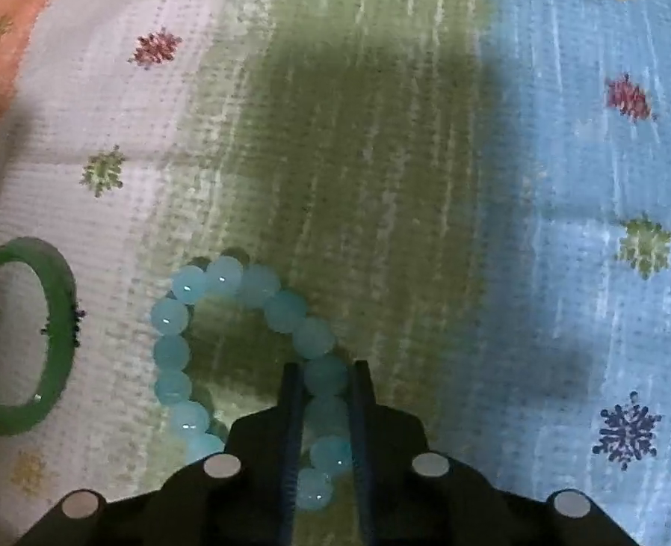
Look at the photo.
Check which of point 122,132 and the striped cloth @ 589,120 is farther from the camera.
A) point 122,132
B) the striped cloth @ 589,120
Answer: A) point 122,132
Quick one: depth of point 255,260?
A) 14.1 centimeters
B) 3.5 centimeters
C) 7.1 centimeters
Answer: A) 14.1 centimeters
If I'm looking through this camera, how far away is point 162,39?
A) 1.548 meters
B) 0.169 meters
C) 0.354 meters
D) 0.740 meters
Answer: B) 0.169 meters
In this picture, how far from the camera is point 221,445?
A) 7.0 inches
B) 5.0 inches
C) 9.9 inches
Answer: B) 5.0 inches
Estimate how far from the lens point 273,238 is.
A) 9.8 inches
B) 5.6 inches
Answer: B) 5.6 inches
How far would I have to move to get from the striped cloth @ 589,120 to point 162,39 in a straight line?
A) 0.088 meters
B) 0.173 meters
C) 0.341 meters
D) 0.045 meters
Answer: B) 0.173 meters
